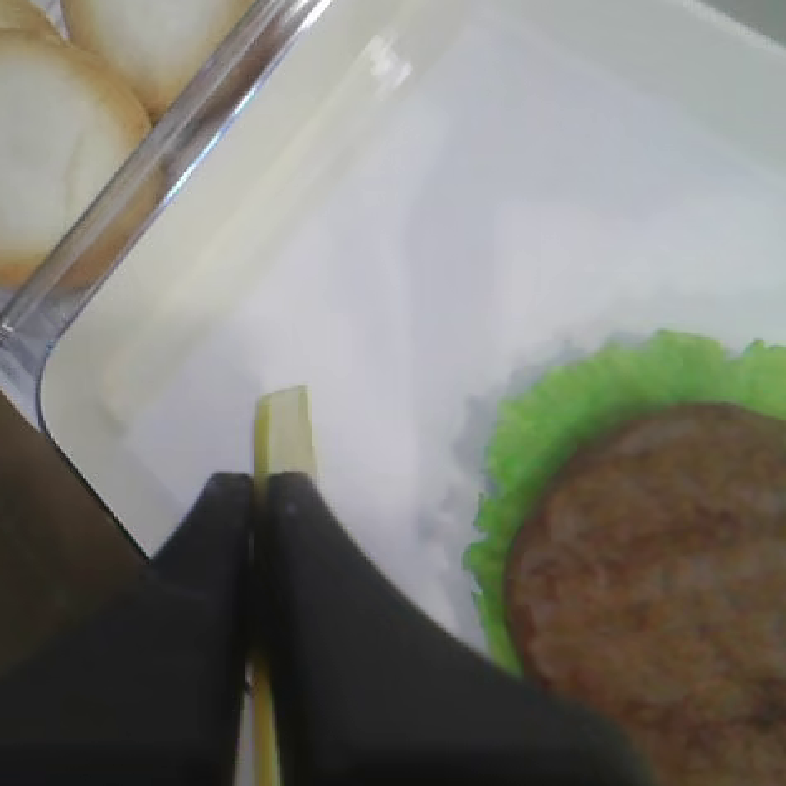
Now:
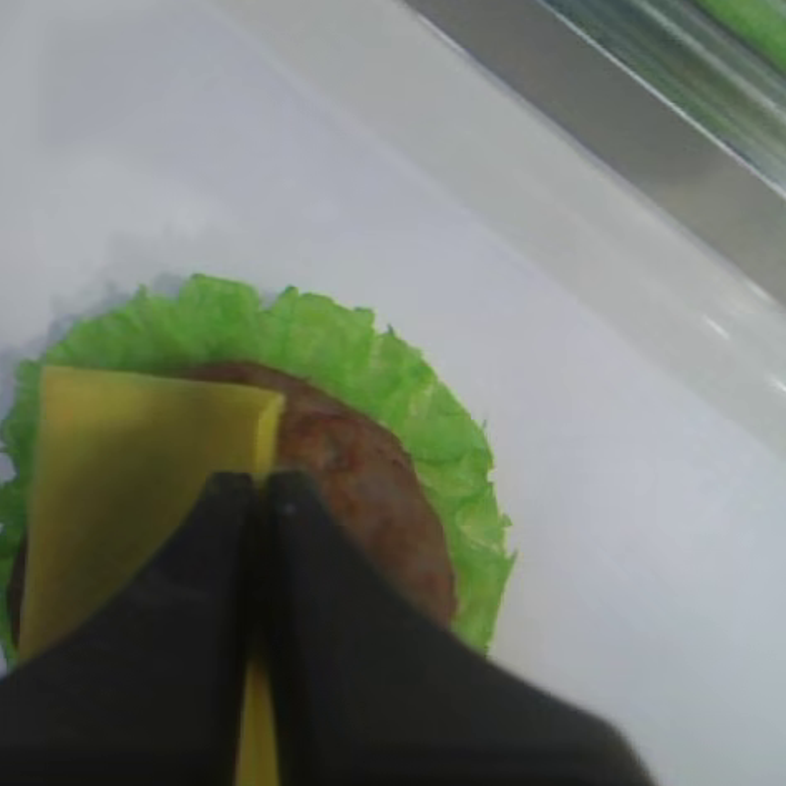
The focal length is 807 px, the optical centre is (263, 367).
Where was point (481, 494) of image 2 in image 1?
out of view
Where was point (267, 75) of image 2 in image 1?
[716, 157]
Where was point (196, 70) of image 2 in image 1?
[645, 159]
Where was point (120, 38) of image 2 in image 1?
[575, 140]
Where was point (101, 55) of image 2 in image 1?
[558, 154]
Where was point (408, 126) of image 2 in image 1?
out of view
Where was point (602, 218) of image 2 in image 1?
out of view
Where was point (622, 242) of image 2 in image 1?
out of view
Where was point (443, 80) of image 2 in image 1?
out of view
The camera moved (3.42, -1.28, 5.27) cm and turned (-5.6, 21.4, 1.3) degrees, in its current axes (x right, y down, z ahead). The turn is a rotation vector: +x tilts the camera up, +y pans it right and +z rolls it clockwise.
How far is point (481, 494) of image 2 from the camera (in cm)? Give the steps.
In image 1: out of view, so can't triangulate
Depth ~ 18.0 cm
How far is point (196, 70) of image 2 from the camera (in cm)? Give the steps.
In image 1: (645, 159)
Lens distortion: small
With the camera's turn undone = (645, 159) rotated by (5.6, -21.4, -1.3) degrees = (319, 91)
Disparity in x = 319 - 196 = 123 px
Pixels from centre = 319 - 263 = 56 px
Depth = (focal length * move right - pixels from centre * move ahead) / disparity = (807 * 3.42 - 56 * 5.27) / 123 = (2759.94 - 295.12) / 123 = 2464.82 / 123 = 20.0 cm
